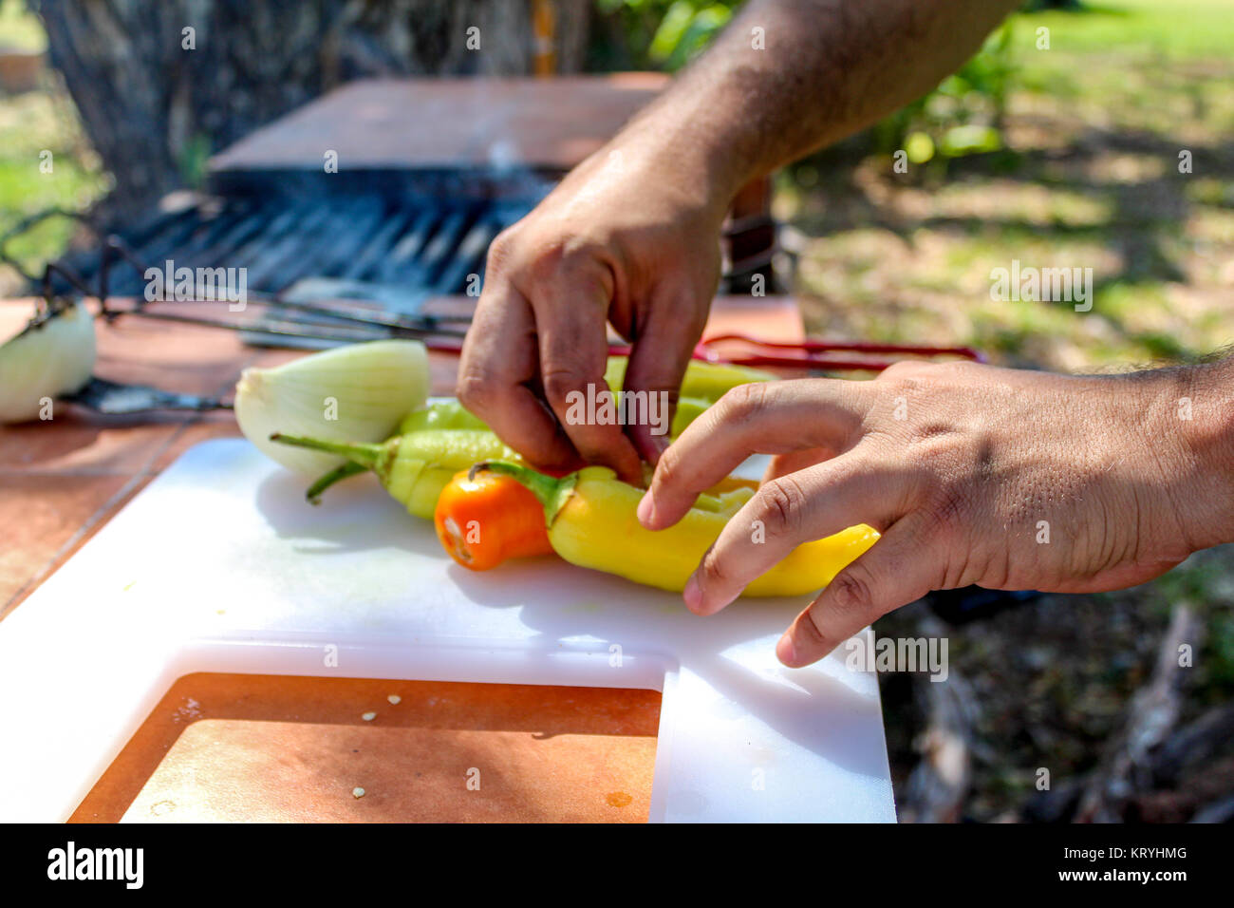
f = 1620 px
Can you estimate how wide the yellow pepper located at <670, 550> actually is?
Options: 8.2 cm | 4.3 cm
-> 4.3 cm
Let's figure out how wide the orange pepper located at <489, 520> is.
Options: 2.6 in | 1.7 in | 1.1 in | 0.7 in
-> 1.7 in
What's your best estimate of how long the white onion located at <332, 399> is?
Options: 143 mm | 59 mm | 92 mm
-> 92 mm
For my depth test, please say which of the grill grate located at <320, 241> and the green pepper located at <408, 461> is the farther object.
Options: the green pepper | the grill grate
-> the grill grate
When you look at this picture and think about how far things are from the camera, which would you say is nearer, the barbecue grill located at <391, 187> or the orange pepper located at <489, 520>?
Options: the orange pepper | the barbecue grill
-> the orange pepper
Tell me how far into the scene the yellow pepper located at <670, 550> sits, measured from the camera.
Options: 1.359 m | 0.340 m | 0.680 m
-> 0.680 m
